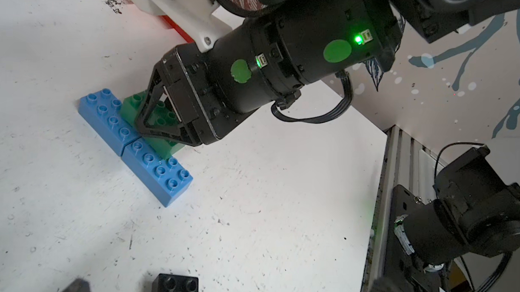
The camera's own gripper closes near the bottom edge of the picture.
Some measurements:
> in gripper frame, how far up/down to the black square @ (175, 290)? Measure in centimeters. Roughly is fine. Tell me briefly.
Move the gripper 11 cm down.
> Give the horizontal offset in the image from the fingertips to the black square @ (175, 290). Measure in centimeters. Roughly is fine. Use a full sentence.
The left-right offset of the black square @ (175, 290) with respect to the end effector is 4 cm to the left.
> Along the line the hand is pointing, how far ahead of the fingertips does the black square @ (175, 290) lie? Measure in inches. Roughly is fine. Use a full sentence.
The remaining forward travel before the fingers are even with the black square @ (175, 290) is 3 in.
